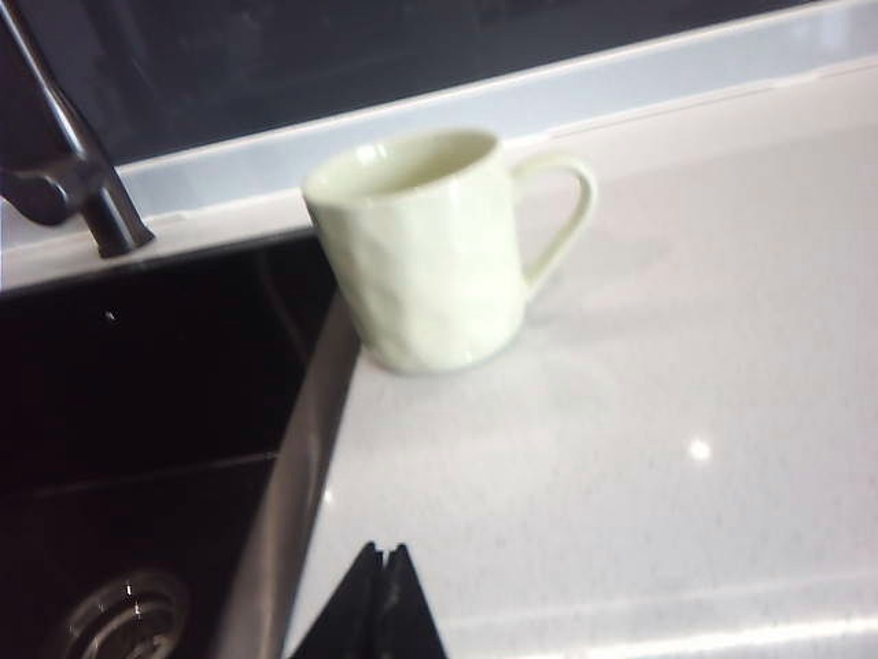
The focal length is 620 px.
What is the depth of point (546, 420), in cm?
24.9
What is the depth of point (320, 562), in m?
0.215
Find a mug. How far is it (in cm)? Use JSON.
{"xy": [413, 216], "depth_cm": 24.4}
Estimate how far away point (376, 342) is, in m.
0.294
